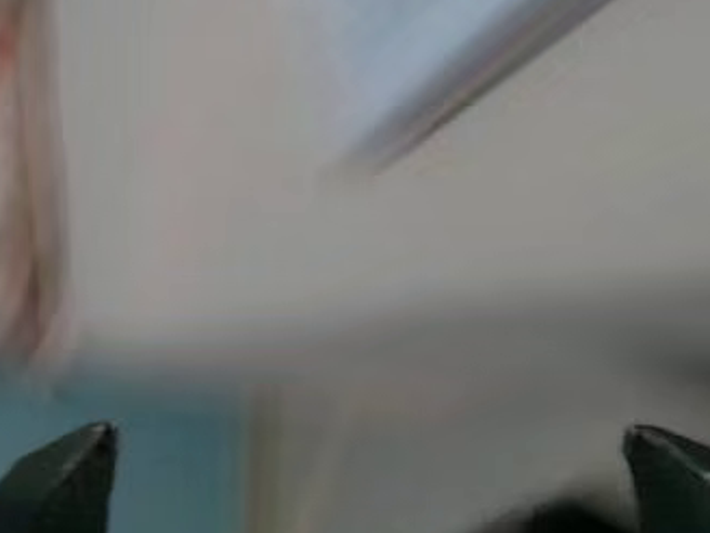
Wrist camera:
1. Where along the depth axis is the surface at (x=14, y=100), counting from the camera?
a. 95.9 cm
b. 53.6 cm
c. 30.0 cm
a
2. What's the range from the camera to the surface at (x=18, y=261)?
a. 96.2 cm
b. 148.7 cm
a
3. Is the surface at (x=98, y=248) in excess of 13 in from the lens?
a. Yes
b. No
a
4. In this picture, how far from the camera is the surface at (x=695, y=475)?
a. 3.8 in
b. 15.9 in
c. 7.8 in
a
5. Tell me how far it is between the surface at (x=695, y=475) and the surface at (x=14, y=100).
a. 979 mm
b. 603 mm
a
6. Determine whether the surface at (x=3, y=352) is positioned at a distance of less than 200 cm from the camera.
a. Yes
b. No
a
